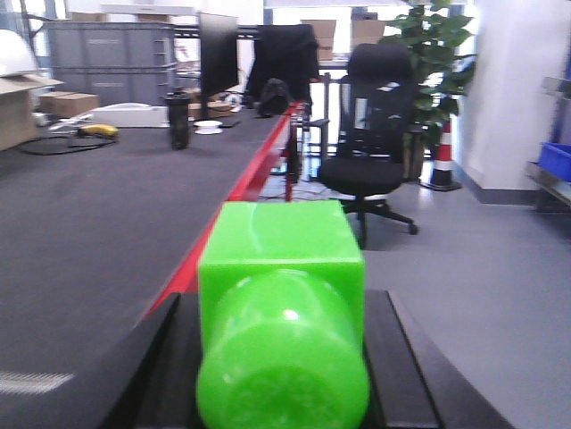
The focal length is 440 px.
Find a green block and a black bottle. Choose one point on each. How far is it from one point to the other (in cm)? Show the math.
Green block: pixel (281, 241), depth ≈ 10.0 cm
Black bottle: pixel (179, 119), depth ≈ 146.2 cm
Gap in the image plane ≈ 42.0 cm
Depth gap = 146.2 − 10.0 = 136.2 cm
Distance = √(gap in the image plane² + depth gap²) = √(42.0² + 136.2²) = 142.5 cm
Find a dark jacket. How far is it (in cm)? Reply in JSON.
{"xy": [285, 58], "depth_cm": 239.9}
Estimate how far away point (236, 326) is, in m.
0.079
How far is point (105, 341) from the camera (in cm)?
51.5
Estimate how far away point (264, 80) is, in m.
2.486
